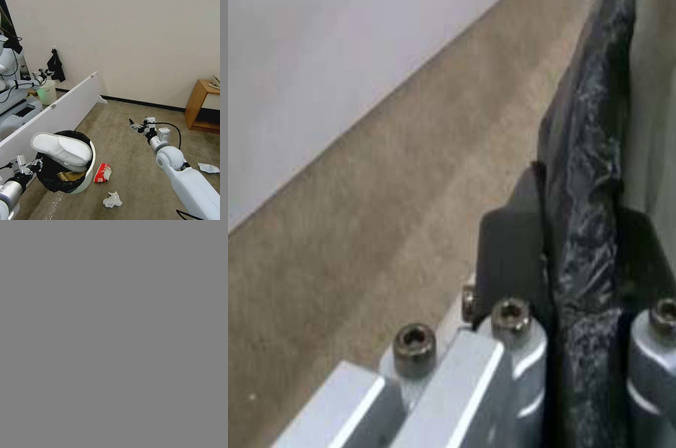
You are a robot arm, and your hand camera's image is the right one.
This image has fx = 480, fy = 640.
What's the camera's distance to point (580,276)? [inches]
around 3.8in
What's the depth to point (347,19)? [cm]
around 52.6cm
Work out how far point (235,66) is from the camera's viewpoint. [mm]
around 415mm
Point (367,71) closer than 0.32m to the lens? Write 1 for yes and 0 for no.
0
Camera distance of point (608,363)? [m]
around 0.090m
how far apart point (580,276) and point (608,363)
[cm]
around 1.5cm
